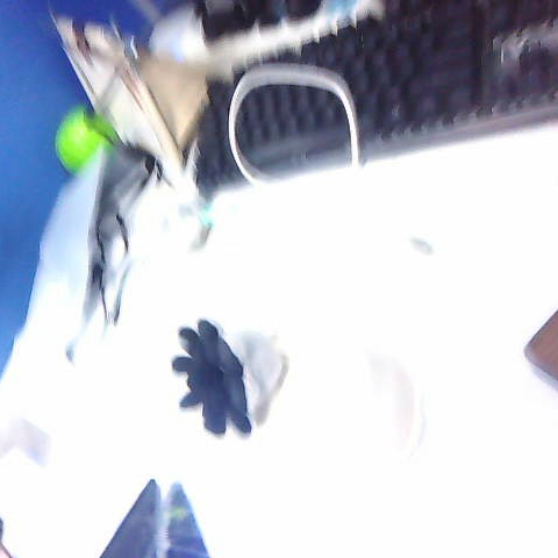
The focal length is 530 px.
Input: How far is it, along the gripper's heading, from the fingertips to the black keyboard at <446, 70>?
1: 70.7 centimetres
2: 35.6 centimetres
3: 18.0 centimetres
4: 9.0 centimetres
Output: 2
Input: I'm the arm. In my wrist camera, how far is the black keyboard at <446, 70> above or below where I'm pointing (cm)?
Output: Up 0.7 centimetres.
Input: In which direction and by how much should the end effector translate sideways to align with the black keyboard at <446, 70>?
1: right 17.5 centimetres
2: left 17.5 centimetres
Output: 1
